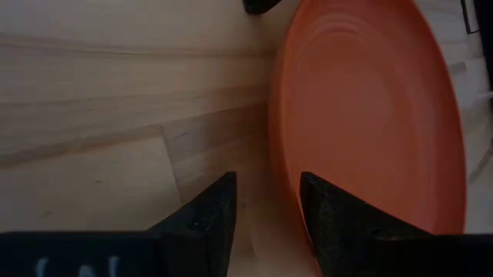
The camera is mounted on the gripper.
1. Give the lateral move that would center the gripper on the orange plate seen at column 365, row 123. [millimetres]
70 millimetres to the right
2. how far is the orange plate seen at column 365, row 123 in front of gripper along the direction its pointing
[millimetres]
~67 millimetres
